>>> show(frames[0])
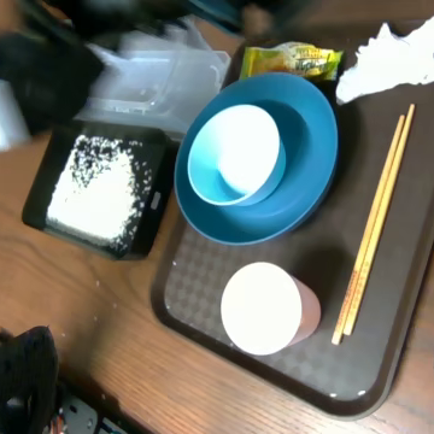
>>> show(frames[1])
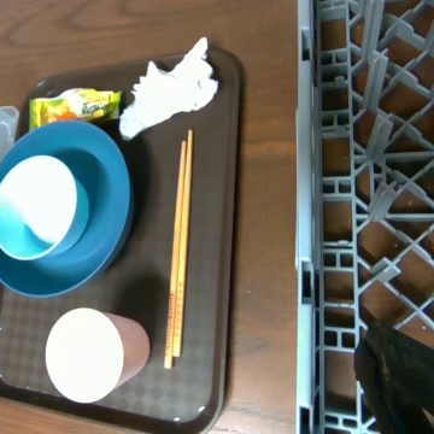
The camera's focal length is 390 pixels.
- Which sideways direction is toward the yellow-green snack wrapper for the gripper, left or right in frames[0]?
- Right
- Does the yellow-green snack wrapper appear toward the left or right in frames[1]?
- Left
